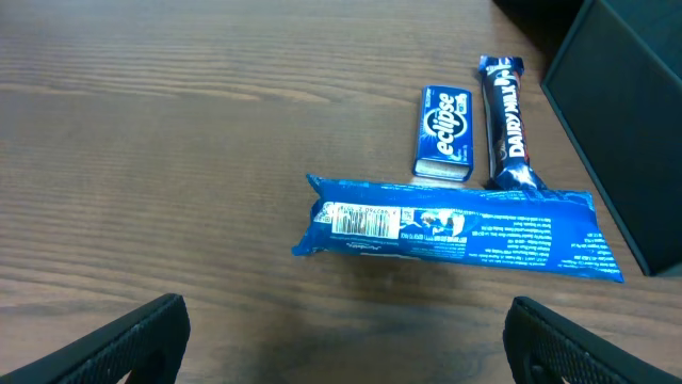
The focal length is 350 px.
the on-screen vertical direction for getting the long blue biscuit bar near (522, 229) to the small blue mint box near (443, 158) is up
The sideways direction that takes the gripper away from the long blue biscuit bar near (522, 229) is left.
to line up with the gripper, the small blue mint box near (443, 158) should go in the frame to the left.
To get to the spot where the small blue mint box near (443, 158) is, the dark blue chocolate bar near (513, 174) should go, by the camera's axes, 1.6 in to the left, 0.4 in up and 0.5 in forward.
